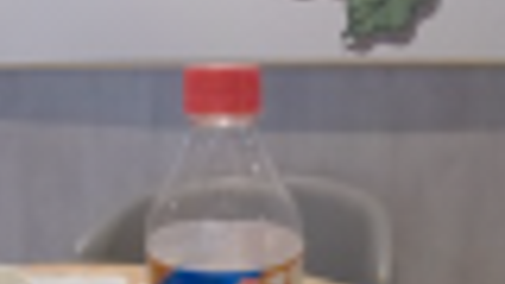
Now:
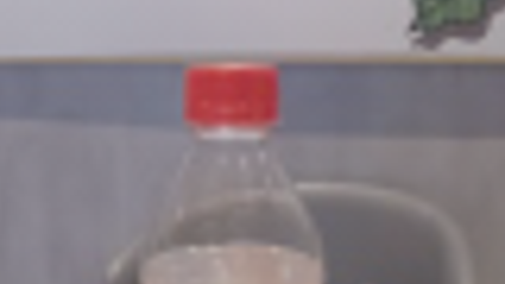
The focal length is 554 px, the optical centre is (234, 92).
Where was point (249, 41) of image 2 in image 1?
[200, 48]
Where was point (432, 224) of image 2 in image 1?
[360, 207]
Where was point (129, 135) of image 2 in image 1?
[95, 134]
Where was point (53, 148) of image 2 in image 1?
[28, 146]
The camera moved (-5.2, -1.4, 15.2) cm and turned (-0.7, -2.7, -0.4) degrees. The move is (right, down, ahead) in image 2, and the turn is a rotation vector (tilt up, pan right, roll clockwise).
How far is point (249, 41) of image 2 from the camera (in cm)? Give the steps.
Same point in image 1: (200, 48)
Lens distortion: small
With the camera's turn undone = (200, 48) rotated by (0.7, 2.7, 0.4) degrees = (226, 41)
Disparity in x = 226 - 249 = -23 px
Pixels from centre = 226 - 234 = -8 px
Depth = (focal length * move right - pixels from centre * move ahead) / disparity = (554 * (-5.2) - (-8) * 15.2) / (-23) = (-2880.8 - (-121.6)) / (-23) = -2759.2 / (-23) = 120.0 cm
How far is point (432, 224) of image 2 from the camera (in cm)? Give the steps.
Same point in image 1: (360, 207)
Lens distortion: too large to triangulate
Depth ≈ 95.3 cm
